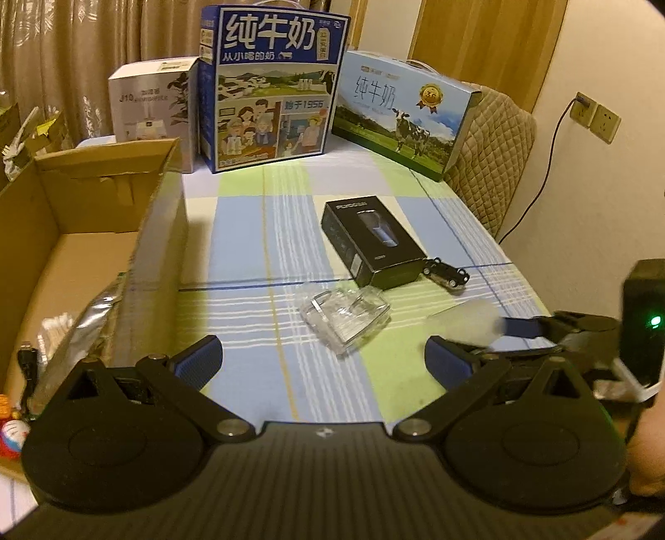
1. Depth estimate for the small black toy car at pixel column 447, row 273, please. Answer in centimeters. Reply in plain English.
The z-distance from the camera to the small black toy car at pixel column 447, row 273 is 37.3cm.
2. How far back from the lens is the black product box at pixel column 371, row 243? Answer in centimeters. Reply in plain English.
The estimated depth of the black product box at pixel column 371, row 243 from the camera is 35.0cm.
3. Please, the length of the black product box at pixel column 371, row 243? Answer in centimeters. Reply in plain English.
The overall length of the black product box at pixel column 371, row 243 works out to 13.1cm.
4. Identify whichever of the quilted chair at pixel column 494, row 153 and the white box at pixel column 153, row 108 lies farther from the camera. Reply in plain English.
Of the quilted chair at pixel column 494, row 153 and the white box at pixel column 153, row 108, the one farther from the camera is the quilted chair.
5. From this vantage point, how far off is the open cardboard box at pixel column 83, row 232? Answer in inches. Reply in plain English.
From the lens, the open cardboard box at pixel column 83, row 232 is about 13.1in away.
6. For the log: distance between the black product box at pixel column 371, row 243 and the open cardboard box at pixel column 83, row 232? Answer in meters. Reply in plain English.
As the crow flies, the black product box at pixel column 371, row 243 to the open cardboard box at pixel column 83, row 232 is 0.388m.
